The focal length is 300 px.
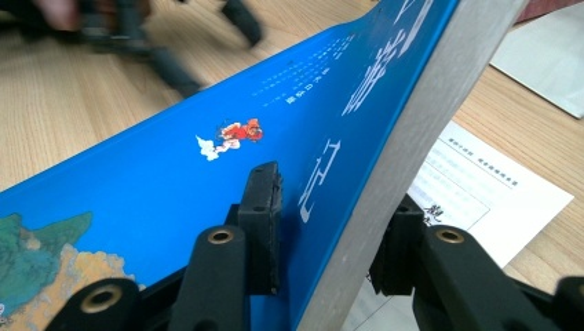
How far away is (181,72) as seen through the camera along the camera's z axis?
0.662 feet

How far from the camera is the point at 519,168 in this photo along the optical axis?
170 mm

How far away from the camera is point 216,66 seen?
24.1cm

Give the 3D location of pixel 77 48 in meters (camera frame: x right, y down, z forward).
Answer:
(-0.194, -0.107, 0.270)

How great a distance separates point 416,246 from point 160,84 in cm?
22.4

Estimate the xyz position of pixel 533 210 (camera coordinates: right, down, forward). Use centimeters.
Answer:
(12.8, 2.3, 15.6)

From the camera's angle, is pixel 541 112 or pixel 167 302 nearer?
pixel 167 302

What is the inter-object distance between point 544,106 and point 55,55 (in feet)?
1.275

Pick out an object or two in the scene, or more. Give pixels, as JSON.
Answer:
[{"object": "blue book", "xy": [207, 179]}]

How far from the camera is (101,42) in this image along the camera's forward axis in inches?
7.26

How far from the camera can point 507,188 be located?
0.538ft

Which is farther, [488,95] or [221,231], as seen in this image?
[488,95]

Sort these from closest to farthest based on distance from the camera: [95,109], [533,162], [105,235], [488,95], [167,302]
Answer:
[167,302] < [105,235] < [533,162] < [488,95] < [95,109]

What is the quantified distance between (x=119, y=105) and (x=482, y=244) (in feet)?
0.826

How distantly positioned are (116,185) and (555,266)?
21.4cm

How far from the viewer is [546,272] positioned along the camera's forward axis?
13.9 cm

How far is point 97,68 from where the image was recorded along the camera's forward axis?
0.252 metres

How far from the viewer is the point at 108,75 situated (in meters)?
0.245
